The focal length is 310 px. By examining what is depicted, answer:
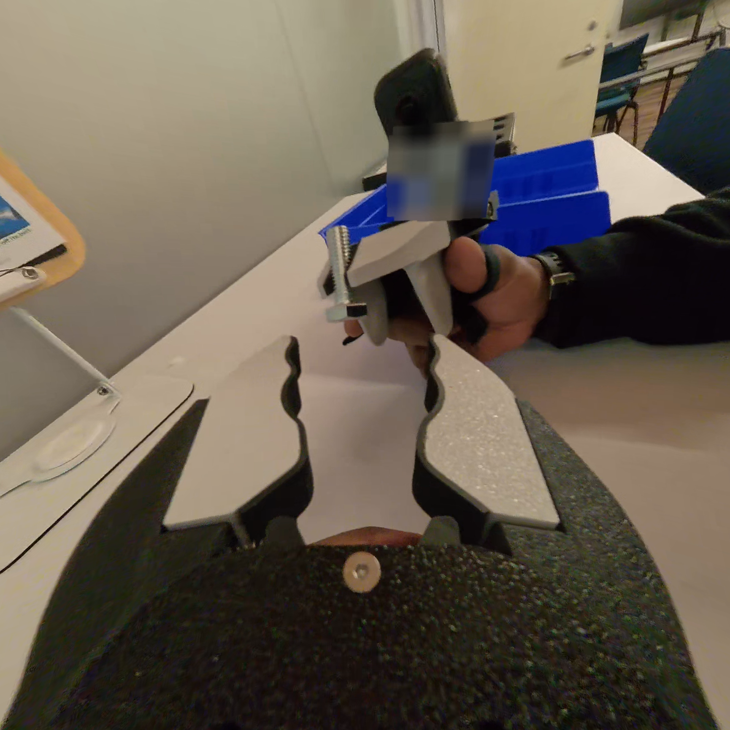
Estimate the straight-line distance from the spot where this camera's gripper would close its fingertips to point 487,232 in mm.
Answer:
227

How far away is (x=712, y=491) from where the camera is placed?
154 mm

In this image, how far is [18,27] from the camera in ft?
1.213

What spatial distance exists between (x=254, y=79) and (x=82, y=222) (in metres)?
0.537

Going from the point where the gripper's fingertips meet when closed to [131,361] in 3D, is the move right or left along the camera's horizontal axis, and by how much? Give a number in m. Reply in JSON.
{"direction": "left", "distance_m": 0.357}

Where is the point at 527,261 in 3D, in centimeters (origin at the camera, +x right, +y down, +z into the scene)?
(11.3, -7.2, 21.3)

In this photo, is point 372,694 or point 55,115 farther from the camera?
point 55,115

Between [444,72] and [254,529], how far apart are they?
240 mm

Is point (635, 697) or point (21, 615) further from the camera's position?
point (21, 615)

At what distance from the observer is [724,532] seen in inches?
5.53

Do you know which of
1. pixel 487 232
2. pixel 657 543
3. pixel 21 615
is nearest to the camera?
pixel 657 543

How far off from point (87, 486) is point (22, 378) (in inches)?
8.67

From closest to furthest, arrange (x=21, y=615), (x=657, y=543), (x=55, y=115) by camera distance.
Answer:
(x=657, y=543)
(x=21, y=615)
(x=55, y=115)

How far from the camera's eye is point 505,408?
9.0cm

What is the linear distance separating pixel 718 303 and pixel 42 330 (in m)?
0.600

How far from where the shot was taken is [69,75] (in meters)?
0.412

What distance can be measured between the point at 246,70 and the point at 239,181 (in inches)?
9.88

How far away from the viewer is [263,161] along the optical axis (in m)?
0.722

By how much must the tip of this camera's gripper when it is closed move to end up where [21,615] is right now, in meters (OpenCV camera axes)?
(-0.225, 0.174, 0.057)

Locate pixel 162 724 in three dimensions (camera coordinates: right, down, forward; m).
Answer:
(-0.024, 0.042, 0.036)

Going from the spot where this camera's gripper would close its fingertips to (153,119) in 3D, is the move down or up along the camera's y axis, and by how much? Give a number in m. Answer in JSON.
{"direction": "up", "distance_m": 0.396}

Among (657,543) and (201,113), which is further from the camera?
(201,113)

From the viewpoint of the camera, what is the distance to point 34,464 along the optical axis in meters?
0.320

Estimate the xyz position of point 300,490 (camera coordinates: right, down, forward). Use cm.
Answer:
(-1.5, 2.9, 7.2)

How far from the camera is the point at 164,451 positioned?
0.245 ft

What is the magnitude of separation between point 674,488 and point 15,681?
374 millimetres

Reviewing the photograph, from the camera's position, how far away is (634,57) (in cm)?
238.5
